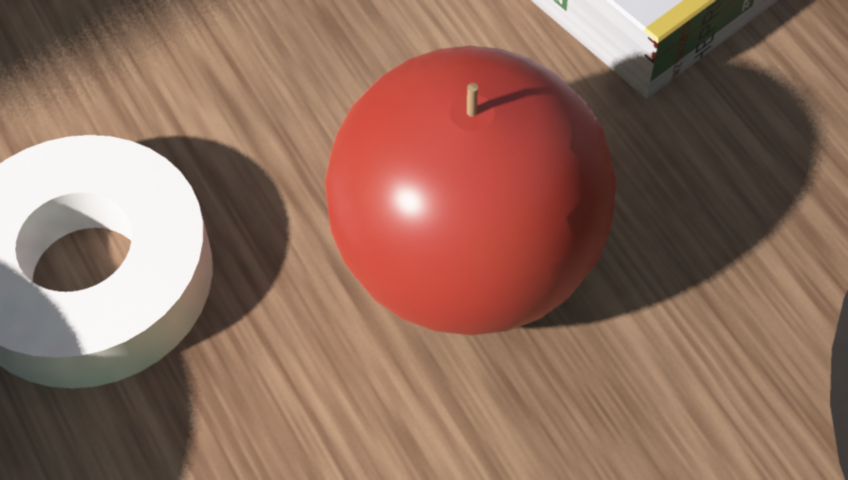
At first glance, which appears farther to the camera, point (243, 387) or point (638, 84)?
point (638, 84)

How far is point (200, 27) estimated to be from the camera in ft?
1.50

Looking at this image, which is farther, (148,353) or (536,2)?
(536,2)

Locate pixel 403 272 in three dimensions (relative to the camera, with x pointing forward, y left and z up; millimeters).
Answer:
(355, 5, -8)

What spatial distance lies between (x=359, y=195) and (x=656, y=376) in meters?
0.10

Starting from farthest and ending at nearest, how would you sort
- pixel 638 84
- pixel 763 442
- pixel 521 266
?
1. pixel 638 84
2. pixel 763 442
3. pixel 521 266

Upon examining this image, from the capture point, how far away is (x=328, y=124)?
43.7 cm

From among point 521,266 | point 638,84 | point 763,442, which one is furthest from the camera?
point 638,84

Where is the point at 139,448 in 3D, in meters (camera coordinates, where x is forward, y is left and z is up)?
(0.384, 0.076, -0.056)

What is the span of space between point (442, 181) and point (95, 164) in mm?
116

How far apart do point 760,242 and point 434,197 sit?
11.6 cm

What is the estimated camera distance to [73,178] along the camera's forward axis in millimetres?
405

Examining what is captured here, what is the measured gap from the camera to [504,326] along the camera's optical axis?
0.37m

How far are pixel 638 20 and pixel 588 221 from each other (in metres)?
0.09

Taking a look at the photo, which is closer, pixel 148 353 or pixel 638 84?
pixel 148 353

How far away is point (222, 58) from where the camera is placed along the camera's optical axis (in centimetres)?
45.1

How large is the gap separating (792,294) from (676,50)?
8.1cm

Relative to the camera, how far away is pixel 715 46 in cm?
44.9

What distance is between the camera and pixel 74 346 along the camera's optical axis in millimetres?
378

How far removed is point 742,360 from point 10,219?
0.21 m

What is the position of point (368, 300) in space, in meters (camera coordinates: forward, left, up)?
(0.406, 0.016, -0.017)

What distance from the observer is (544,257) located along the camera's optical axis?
352 mm

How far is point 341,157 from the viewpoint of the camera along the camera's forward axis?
365mm
